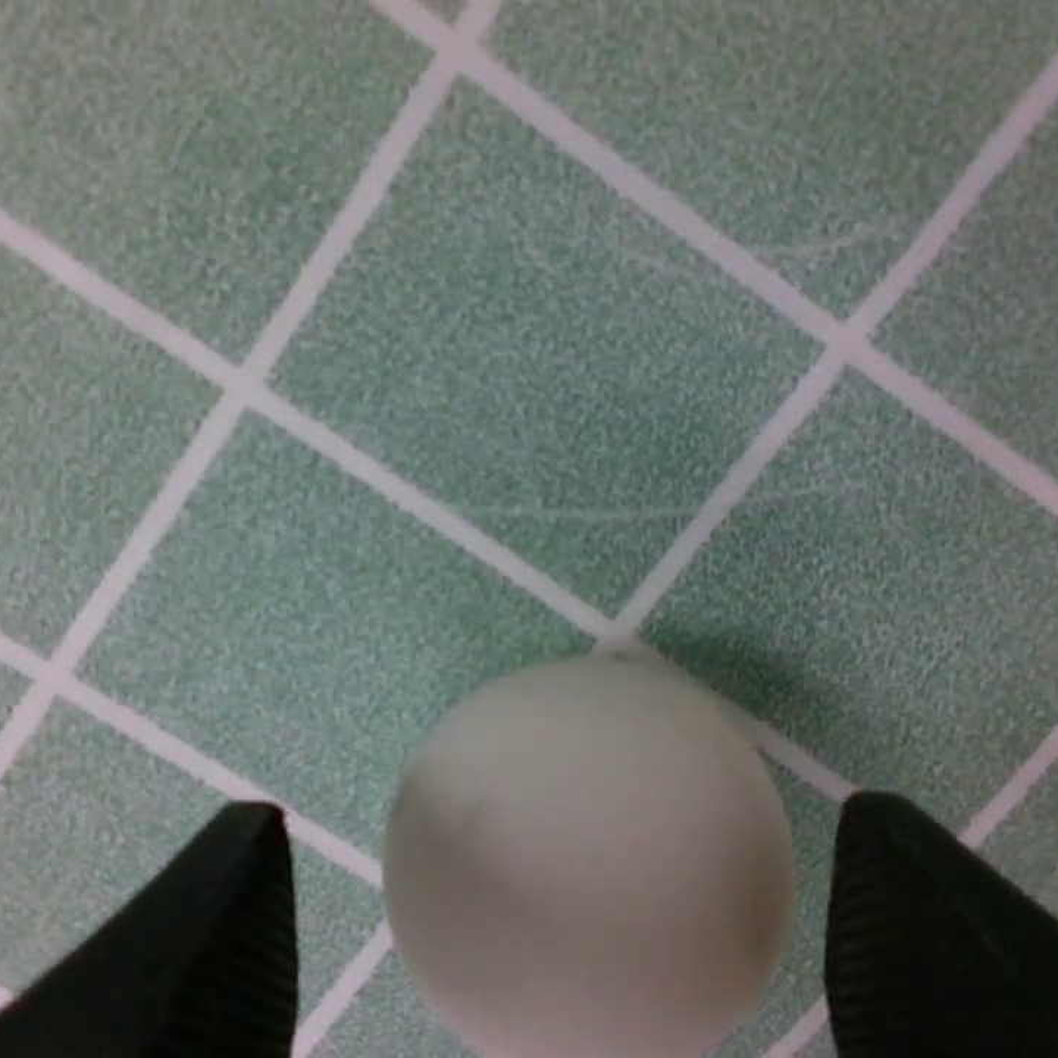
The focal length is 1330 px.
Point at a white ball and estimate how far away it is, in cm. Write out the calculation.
Pixel: (587, 847)
Opposite edges: (384, 857), (792, 857)
Apparent size = 792 - 384 = 408 px
Actual size ≈ 3.7 cm
Depth = focal length * actual size / apparent size = 1330 * 3.7 / 408 = 12.1 cm
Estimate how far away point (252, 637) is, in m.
0.146
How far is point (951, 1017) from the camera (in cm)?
9.0
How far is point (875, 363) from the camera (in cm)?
13.8
